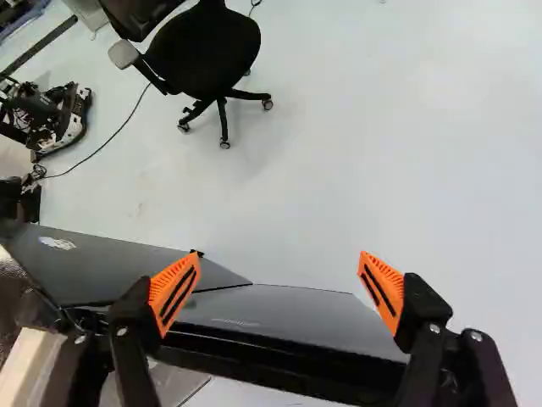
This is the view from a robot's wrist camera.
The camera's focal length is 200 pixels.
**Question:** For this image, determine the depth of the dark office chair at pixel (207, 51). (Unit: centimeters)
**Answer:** 89.8 centimeters

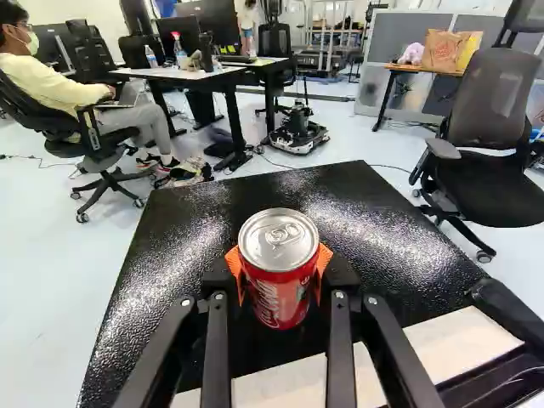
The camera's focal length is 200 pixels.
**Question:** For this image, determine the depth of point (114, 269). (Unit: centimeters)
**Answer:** 117.5 centimeters

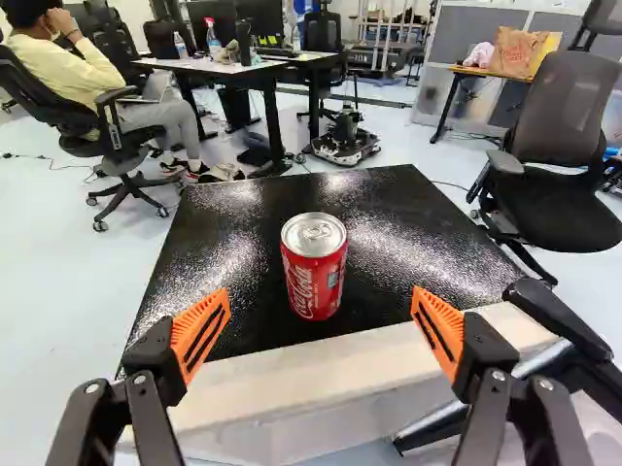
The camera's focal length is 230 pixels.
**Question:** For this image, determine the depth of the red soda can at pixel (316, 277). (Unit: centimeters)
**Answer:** 19.1 centimeters

